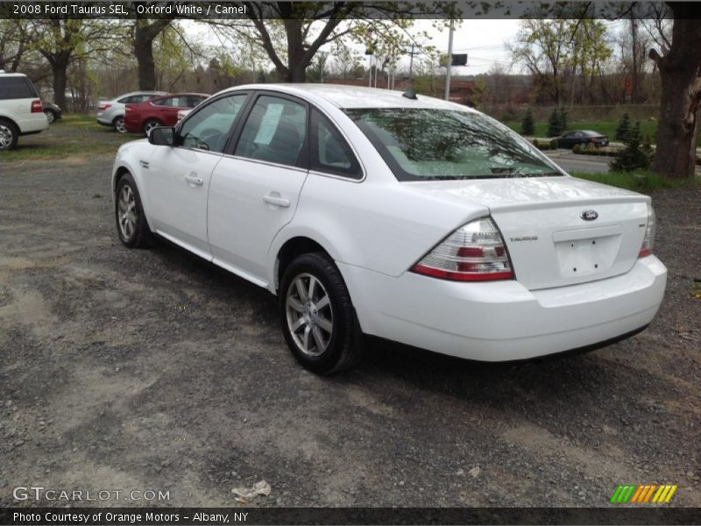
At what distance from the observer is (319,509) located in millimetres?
2590

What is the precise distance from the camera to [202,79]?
222 feet

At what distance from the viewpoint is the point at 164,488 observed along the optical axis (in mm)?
2682

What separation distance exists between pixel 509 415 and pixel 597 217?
43.9 inches

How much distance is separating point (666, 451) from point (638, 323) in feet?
2.26

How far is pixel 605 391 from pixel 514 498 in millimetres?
1287

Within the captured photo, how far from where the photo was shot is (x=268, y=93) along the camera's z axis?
4.45 meters

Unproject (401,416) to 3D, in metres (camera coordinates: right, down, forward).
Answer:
(0.26, 0.79, 3.32)

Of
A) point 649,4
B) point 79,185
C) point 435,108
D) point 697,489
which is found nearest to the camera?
point 697,489

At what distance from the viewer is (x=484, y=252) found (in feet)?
9.68

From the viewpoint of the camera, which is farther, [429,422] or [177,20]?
[177,20]

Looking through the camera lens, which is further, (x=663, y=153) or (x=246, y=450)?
(x=663, y=153)

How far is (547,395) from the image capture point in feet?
11.9

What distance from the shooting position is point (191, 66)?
4128 centimetres

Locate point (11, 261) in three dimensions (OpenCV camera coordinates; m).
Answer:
(-3.07, -0.01, 5.84)

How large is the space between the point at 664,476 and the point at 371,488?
4.37ft

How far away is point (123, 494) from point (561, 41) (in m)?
17.3

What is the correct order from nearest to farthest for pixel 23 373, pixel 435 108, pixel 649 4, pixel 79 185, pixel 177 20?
pixel 23 373 < pixel 435 108 < pixel 79 185 < pixel 649 4 < pixel 177 20

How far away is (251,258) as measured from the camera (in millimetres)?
4215

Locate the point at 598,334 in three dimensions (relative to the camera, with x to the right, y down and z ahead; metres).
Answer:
(1.24, 0.36, 3.23)

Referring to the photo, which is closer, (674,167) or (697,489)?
(697,489)

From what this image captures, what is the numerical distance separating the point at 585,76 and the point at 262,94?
63709 mm

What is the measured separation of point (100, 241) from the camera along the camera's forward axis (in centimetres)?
665
